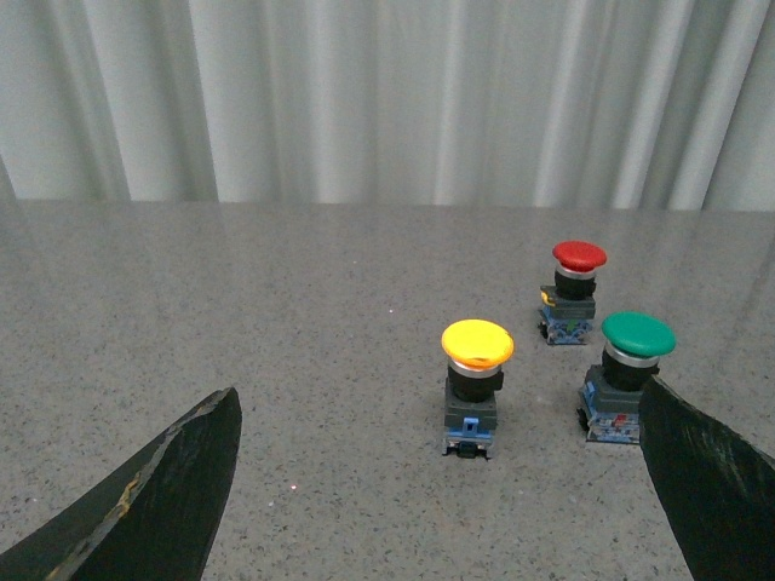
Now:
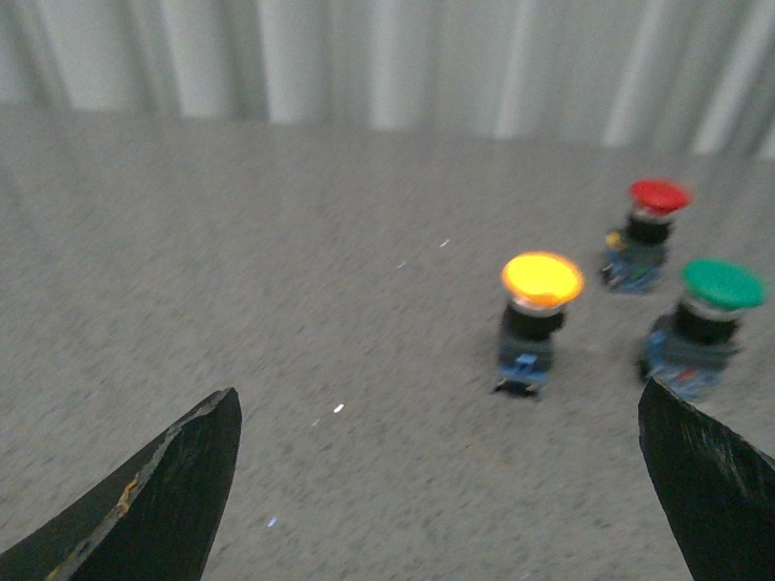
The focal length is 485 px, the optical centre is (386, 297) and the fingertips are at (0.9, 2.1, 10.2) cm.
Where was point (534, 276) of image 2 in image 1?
[470, 341]
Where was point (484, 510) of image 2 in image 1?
[444, 575]
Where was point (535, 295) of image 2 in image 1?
[472, 359]
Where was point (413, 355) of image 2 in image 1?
[367, 424]
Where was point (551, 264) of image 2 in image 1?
[485, 327]
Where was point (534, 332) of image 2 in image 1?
[476, 393]
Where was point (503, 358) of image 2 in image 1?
[449, 422]
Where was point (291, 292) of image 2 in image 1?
[243, 371]
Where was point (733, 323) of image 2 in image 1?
[656, 368]
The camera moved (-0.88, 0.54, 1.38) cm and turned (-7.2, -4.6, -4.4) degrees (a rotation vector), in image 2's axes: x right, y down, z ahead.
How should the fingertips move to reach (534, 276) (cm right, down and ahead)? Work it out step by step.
In image 1: (470, 341)
Lens distortion: small
Corrected for the turn = (470, 341) rotated by (7.2, 4.6, 4.4) degrees = (509, 288)
Shift in x = 509 - 534 = -25 px
Pixels from centre = 509 - 386 = 123 px
Depth = (focal length × move right - pixels from centre × move ahead) / shift = (485 × (-0.88) - 123 × 1.38) / (-25) = (-426.8 - 169.74) / (-25) = -596.54 / (-25) = 23.9 cm
Right of the camera = (x - centre x) × depth / focal length = (534 - 386) × 23.9 / 485 = 7.3 cm
Down from the camera = (y - centre y) × depth / focal length = (276 - 297) × 23.9 / 485 = -1.0 cm
From the fingertips = (right, down, depth) - fingertips = (7.3, -1.0, 23.9) - (0.9, 2.1, 10.2) = (6.4, -3.1, 13.7) cm
Between the fingers? no
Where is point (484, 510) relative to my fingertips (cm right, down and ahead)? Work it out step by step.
In image 1: (444, 575)
Lens distortion: small
Corrected for the turn = (444, 575) rotated by (7.2, 4.6, 4.4) degrees = (461, 506)
Shift in x = 461 - 484 = -23 px
Pixels from centre = 461 - 386 = 75 px
Depth = (focal length × move right - pixels from centre × move ahead) / shift = (485 × (-0.88) - 75 × 1.38) / (-23) = (-426.8 - 103.5) / (-23) = -530.3 / (-23) = 23.1 cm
Right of the camera = (x - centre x) × depth / focal length = (484 - 386) × 23.1 / 485 = 4.7 cm
Down from the camera = (y - centre y) × depth / focal length = (510 - 297) × 23.1 / 485 = 10.1 cm
From the fingertips = (right, down, depth) - fingertips = (4.7, 10.1, 23.1) - (0.9, 2.1, 10.2) = (3.8, 8.0, 12.9) cm
Between the fingers? no
